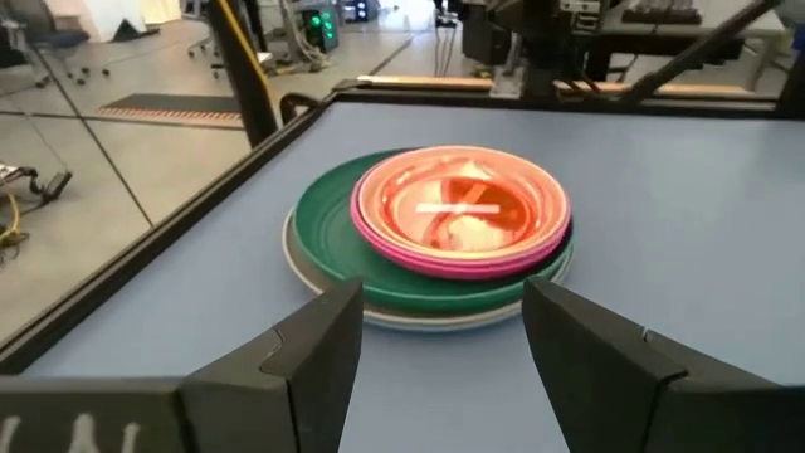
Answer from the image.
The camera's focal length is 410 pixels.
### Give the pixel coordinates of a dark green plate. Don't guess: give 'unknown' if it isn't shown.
(325, 239)

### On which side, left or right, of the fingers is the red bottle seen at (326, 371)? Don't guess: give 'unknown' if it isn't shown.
unknown

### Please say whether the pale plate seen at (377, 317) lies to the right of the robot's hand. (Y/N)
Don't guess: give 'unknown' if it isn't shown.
N

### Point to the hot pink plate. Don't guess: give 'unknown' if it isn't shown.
(434, 258)

